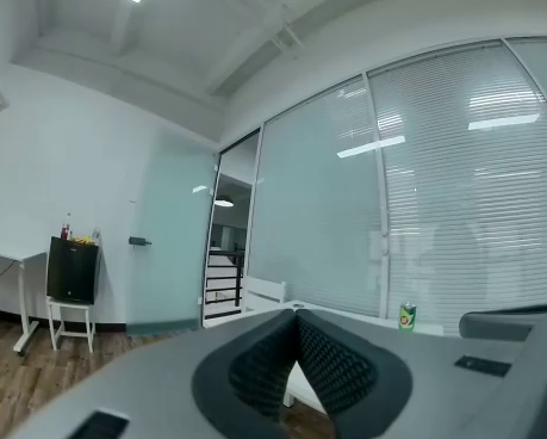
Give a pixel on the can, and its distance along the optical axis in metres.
column 408, row 317, 0.51 m
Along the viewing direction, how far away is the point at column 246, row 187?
2.99 m
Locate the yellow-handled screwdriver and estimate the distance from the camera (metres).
I can't find the yellow-handled screwdriver in this picture.
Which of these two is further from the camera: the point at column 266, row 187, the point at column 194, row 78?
the point at column 194, row 78
